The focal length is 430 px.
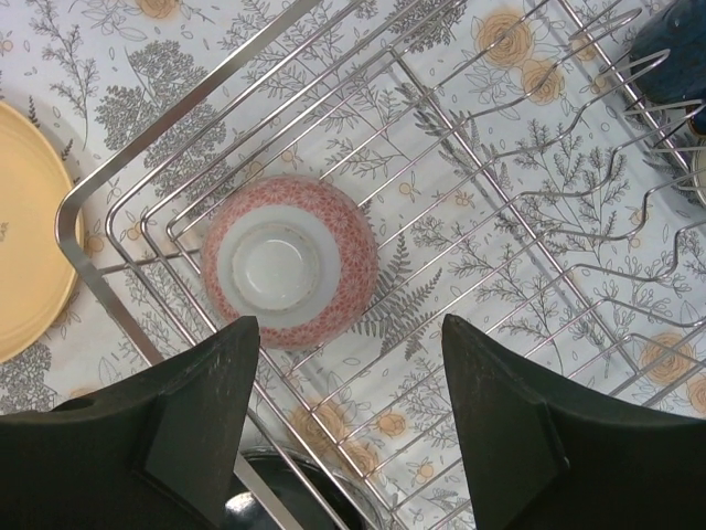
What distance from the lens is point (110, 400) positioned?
0.077 meters

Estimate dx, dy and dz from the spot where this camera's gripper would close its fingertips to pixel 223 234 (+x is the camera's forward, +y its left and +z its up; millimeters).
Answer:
(96, 72, 39)

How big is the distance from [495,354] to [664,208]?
288 mm

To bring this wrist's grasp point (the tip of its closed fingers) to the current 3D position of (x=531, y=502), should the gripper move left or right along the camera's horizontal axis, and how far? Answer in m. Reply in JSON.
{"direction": "right", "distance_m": 0.033}

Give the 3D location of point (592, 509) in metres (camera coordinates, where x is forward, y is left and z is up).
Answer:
(0.061, -0.034, -0.034)

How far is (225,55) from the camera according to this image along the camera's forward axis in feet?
1.018

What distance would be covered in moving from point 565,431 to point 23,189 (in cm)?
37.6

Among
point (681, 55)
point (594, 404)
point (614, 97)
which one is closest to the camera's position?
point (594, 404)

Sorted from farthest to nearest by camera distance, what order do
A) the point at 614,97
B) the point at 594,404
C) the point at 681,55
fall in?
1. the point at 614,97
2. the point at 681,55
3. the point at 594,404

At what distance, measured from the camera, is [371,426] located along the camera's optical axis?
322 millimetres

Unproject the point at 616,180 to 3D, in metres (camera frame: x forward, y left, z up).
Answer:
(0.311, -0.190, 0.065)

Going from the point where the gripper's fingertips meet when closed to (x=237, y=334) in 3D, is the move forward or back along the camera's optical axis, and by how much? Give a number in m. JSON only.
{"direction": "back", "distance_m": 0.025}

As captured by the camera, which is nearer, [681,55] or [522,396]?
[522,396]

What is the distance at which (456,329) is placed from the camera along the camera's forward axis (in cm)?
13.2

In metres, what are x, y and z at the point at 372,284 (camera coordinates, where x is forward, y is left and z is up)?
(0.272, -0.012, -0.009)

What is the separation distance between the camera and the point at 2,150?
30.9 cm

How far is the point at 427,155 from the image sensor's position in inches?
12.27

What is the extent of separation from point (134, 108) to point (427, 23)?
0.724 feet

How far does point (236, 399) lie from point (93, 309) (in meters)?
0.255

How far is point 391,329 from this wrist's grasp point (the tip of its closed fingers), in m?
0.173

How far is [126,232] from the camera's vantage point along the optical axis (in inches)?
12.50

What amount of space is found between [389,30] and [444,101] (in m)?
0.064

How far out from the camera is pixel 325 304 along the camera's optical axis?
24.6cm

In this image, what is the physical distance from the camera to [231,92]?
31.2 cm

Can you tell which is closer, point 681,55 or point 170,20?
point 681,55

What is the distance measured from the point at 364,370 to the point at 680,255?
245 millimetres

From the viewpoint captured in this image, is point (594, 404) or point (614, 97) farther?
point (614, 97)
